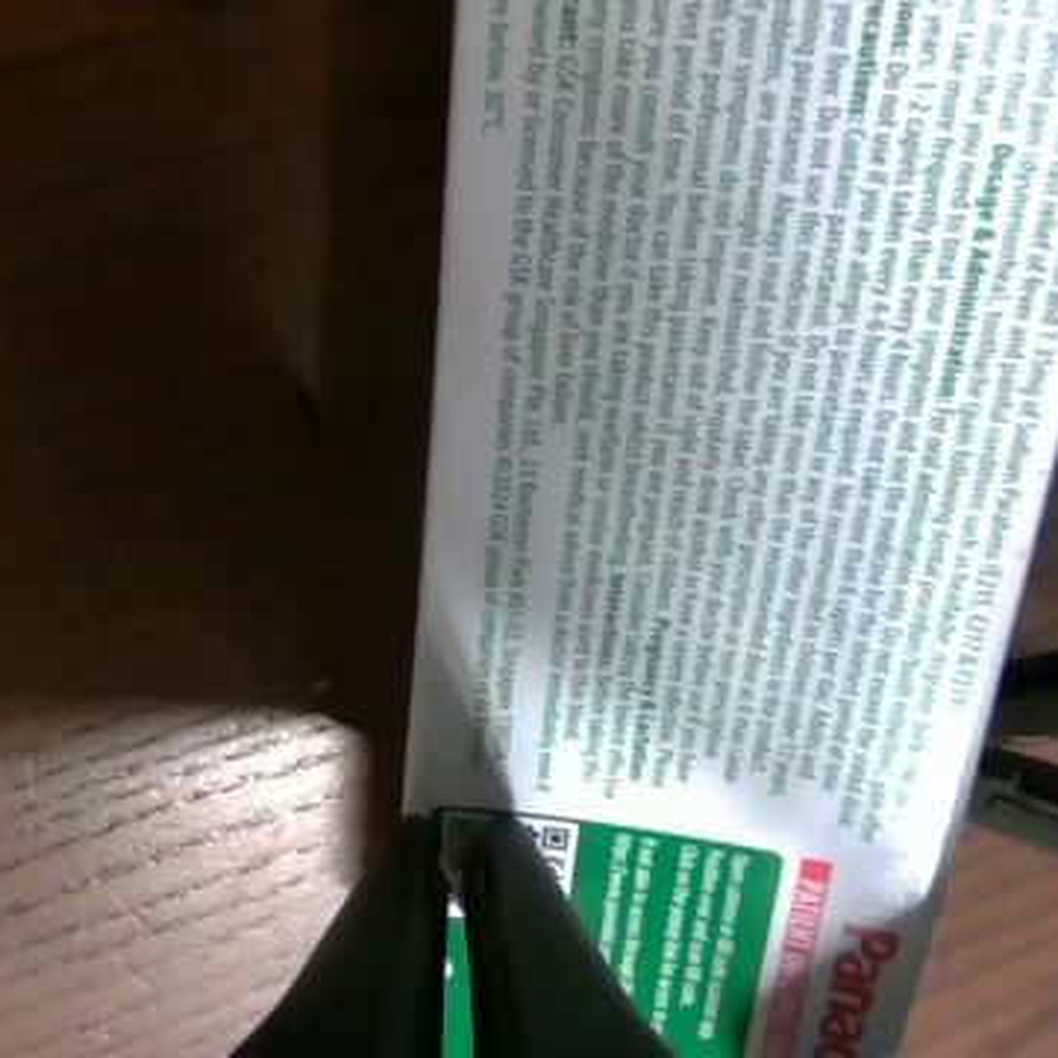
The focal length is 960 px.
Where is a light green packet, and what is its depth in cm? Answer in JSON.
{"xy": [780, 192], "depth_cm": 7.5}
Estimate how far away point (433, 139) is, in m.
0.092
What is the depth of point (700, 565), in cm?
8.4
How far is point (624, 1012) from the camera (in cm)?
5.9
